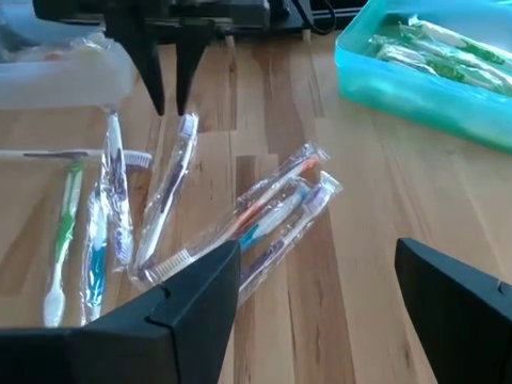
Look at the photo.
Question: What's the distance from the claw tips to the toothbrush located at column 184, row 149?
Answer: I estimate 299 millimeters.

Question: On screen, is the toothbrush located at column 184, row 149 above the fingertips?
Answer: Yes.

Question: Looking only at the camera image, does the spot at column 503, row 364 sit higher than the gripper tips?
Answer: No.

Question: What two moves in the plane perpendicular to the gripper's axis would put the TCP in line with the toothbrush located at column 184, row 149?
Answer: It's 128 millimeters to the left and 33 millimeters down in the gripper's frame.

